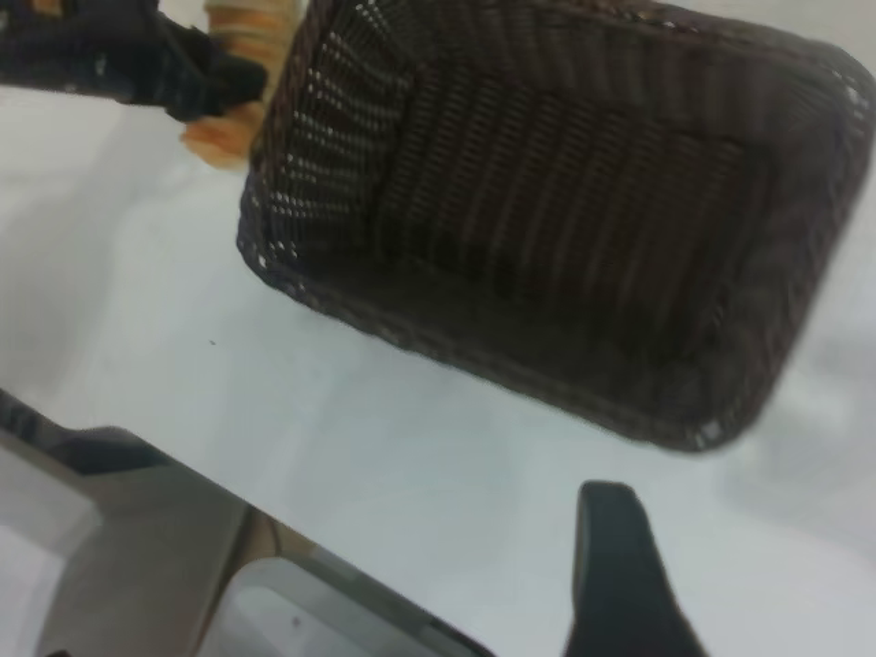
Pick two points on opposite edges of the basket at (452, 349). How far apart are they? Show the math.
True span ≈ 29.3 cm
Opposite edges: (284, 71), (823, 277)
Span in the image = √((823 - 284)² + (277 - 71)²) = 577 px
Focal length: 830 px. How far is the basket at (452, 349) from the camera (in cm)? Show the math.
Depth = focal length × true span / span in the image = 830 × 29.3 / 577 = 42.1 cm
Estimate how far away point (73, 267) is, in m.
0.645
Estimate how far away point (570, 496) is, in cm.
49.5
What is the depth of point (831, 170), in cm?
36.0
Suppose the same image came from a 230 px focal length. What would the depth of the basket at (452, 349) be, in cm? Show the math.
Depth = focal length × true span / span in the image = 230 × 29.3 / 577 = 11.7 cm
